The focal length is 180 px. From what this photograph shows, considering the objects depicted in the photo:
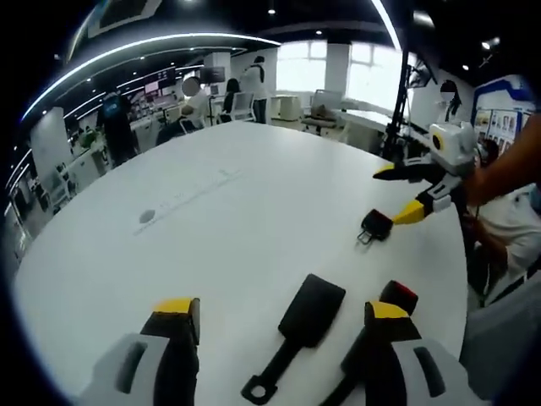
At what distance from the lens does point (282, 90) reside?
13.927 ft

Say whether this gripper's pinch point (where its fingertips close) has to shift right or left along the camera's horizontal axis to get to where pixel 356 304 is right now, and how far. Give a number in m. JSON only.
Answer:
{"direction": "right", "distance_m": 0.093}

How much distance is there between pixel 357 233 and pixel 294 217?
113 mm

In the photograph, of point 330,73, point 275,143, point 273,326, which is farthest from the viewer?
point 330,73

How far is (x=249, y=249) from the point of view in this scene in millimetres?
254

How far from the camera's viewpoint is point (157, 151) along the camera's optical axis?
0.63 metres

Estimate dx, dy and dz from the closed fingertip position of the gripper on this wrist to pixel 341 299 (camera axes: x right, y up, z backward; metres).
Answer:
(0.065, -0.027, -0.054)

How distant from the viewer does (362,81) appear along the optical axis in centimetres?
289.9

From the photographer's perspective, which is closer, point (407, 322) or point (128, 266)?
point (407, 322)

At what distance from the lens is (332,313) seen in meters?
0.16

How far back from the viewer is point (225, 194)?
35.8cm

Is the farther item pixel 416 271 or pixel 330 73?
pixel 330 73

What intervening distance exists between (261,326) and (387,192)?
16.14 inches

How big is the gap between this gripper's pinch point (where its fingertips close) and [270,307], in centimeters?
8.7

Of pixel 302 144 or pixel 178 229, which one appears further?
pixel 302 144

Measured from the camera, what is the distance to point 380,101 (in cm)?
289.3

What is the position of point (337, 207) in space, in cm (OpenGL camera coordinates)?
(11.6, 2.1, -33.5)

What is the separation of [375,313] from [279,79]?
5.73m

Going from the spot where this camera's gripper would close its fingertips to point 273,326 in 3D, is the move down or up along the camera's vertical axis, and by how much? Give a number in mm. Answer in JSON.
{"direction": "down", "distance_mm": 60}

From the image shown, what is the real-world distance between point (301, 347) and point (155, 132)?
314.4cm

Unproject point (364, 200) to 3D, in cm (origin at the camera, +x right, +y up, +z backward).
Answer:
(18.8, 3.9, -35.6)

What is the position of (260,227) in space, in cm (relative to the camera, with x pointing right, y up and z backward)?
(-2.8, -1.4, -28.9)

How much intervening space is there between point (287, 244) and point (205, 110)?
106.07 inches

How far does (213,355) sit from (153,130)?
3.10 m

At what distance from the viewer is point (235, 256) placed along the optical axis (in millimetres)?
243

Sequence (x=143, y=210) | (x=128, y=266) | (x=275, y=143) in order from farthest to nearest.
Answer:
1. (x=275, y=143)
2. (x=143, y=210)
3. (x=128, y=266)

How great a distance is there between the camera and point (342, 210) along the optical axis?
0.33 m
